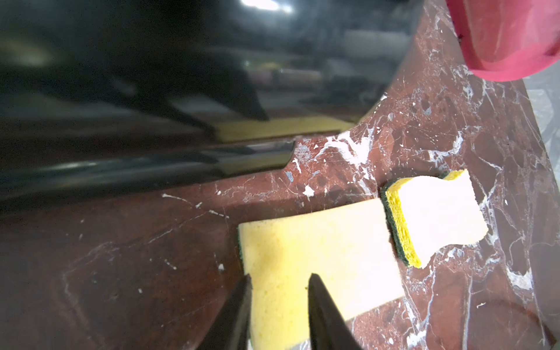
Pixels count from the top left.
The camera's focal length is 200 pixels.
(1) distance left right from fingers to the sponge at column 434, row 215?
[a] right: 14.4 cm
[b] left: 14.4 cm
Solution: a
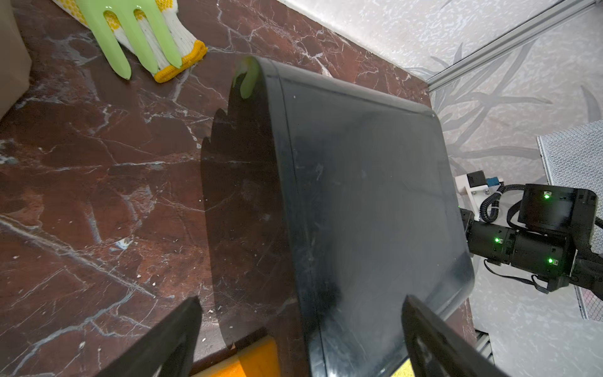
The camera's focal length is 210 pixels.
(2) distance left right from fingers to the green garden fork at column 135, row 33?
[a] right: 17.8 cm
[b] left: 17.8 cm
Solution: b
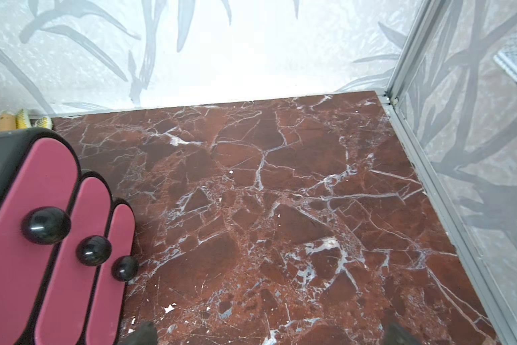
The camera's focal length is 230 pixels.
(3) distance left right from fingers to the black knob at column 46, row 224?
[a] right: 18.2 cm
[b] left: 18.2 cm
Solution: b
